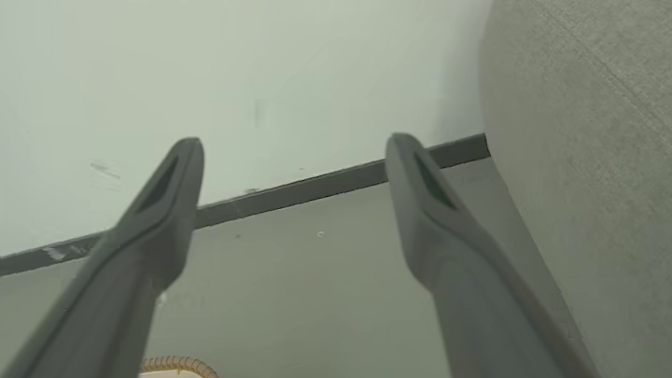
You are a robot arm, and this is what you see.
Q: If I'm looking through this camera, how far away is pixel 216,169, in cm? Answer in JSON.
A: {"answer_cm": 65.1}
Q: How far from pixel 207,247 is pixel 216,169, in cm? Answer in JSON.
A: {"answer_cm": 13.8}
Q: Tell me: pixel 375,181 or pixel 75,375, which is nearer the camera? Answer in JSON.
A: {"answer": "pixel 75,375"}
Q: Pixel 364,44 from pixel 375,181, distance, in cm? Answer in JSON.
A: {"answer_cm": 23.4}
Q: Work out whether pixel 601,7 or pixel 399,343 is the more distant one. Answer in JSON.
A: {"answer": "pixel 399,343"}
Q: How far off is pixel 364,44 from whoever took this picture, in cm? Answer in JSON.
A: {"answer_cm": 51.8}
